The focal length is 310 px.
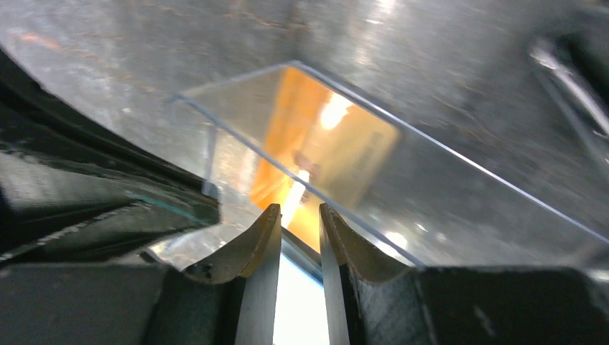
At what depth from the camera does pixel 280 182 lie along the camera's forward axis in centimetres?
17.4

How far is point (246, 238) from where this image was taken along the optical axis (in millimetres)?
98

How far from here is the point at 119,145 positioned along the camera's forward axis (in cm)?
12.2

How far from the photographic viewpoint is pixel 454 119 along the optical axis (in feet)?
0.36

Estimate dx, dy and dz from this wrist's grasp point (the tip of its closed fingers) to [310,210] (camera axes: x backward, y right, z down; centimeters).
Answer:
(-2.1, 0.5, 0.3)

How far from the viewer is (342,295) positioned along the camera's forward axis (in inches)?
2.59

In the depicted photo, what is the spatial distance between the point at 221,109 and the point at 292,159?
0.05m

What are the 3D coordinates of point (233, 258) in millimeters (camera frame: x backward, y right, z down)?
(-81, -18, 22)

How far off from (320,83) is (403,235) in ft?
0.26

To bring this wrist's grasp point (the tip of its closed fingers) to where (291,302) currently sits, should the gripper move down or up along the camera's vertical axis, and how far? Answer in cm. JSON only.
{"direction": "down", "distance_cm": 7.7}

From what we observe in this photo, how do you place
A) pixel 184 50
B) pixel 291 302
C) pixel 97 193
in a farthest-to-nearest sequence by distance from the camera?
1. pixel 291 302
2. pixel 184 50
3. pixel 97 193

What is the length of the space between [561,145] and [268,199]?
13.8 centimetres

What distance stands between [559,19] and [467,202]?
2.58 inches

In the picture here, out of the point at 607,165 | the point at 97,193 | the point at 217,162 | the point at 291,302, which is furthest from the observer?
the point at 291,302

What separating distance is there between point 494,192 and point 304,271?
0.12m

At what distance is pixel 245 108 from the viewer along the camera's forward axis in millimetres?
163

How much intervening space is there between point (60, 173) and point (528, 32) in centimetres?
15.5

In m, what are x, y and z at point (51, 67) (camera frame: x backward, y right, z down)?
(-0.260, -0.213, -0.090)

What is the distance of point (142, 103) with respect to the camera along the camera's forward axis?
212 millimetres

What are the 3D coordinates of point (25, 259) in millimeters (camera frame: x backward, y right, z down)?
(-113, -102, 32)

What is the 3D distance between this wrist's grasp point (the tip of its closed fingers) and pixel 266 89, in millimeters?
60

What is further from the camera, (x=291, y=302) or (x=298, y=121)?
(x=291, y=302)

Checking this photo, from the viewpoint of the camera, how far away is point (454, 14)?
0.319 ft

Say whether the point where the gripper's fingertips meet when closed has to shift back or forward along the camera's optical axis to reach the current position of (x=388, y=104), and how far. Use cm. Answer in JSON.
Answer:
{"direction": "back", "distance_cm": 2.8}

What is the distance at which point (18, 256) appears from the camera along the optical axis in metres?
0.11

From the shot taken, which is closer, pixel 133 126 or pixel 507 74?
pixel 507 74

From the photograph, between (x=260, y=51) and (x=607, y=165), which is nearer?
(x=607, y=165)
